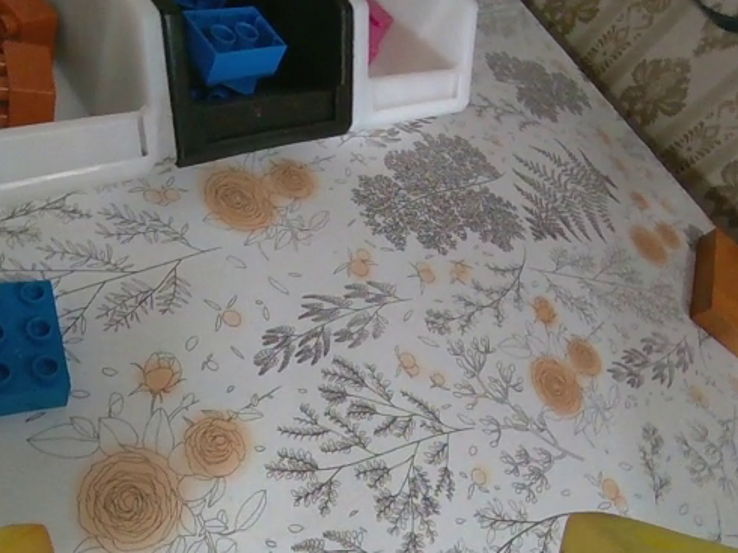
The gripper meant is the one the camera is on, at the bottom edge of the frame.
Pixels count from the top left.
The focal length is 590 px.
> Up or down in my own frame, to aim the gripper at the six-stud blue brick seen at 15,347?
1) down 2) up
1)
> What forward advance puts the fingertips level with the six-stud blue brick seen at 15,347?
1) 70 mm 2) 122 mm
2)
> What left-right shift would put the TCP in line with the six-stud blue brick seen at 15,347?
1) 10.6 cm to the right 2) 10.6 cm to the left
2)
